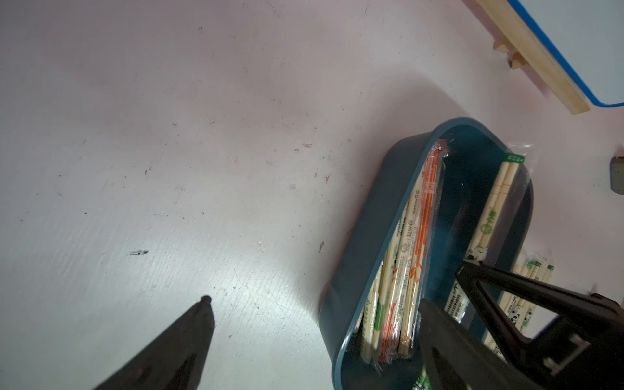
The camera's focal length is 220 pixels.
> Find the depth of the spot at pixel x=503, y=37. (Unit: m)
0.253 m.
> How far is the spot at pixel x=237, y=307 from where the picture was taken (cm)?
19.4 cm.
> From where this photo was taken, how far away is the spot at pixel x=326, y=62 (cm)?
19.3 cm.
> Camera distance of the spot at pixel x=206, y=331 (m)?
0.092 m.
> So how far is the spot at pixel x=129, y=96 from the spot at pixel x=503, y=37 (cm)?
37.9 cm.
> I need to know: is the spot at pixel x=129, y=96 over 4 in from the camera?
Yes.
